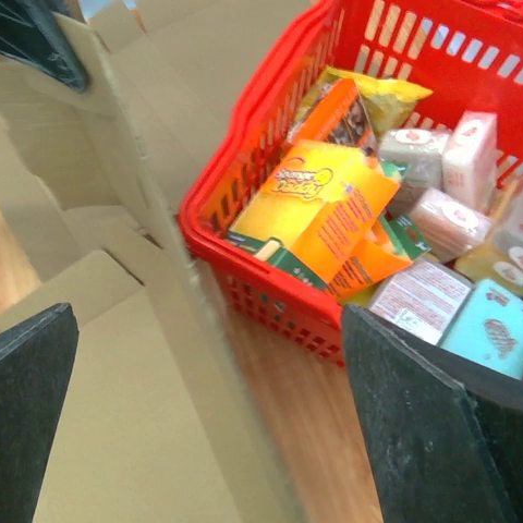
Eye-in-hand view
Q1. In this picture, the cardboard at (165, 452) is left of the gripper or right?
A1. Left.

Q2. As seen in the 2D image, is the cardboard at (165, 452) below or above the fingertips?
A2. Below.

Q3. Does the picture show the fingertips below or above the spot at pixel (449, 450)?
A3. Above.

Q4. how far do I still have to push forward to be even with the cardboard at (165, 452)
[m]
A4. About 0.073 meters.

